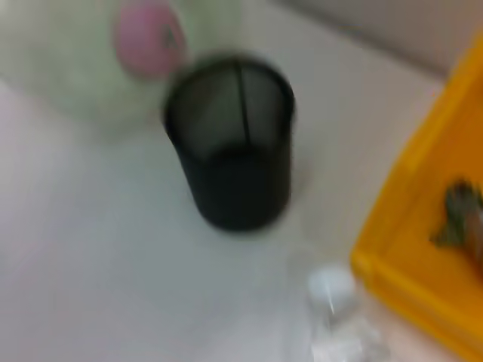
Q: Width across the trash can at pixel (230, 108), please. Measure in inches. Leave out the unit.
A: 2.9
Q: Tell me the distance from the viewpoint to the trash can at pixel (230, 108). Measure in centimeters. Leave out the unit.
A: 34.4
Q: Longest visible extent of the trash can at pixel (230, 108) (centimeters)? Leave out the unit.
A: 12.8
